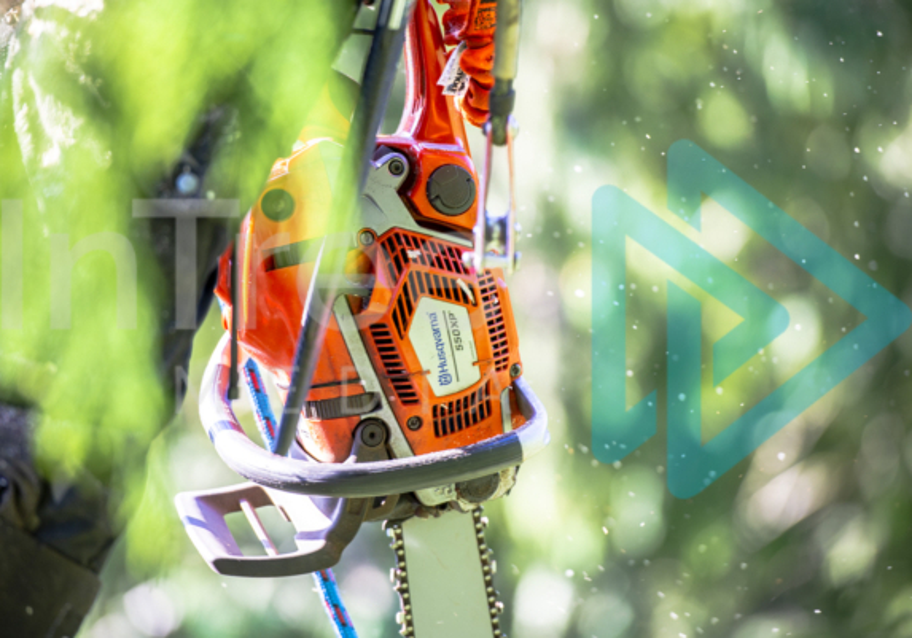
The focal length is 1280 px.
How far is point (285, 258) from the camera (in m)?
0.958
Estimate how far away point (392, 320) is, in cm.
97.3
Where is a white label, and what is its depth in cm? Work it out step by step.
Position in the image: (444, 346)
Edges: (430, 298), (459, 390)
Size in the image = √((459 - 430)² + (390 - 298)²) = 96 px
True size ≈ 7.5 cm
Distance from the camera = focal length · true size / size in the image = 1280 · 7.5 / 96 = 100.0 cm
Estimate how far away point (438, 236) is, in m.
0.997
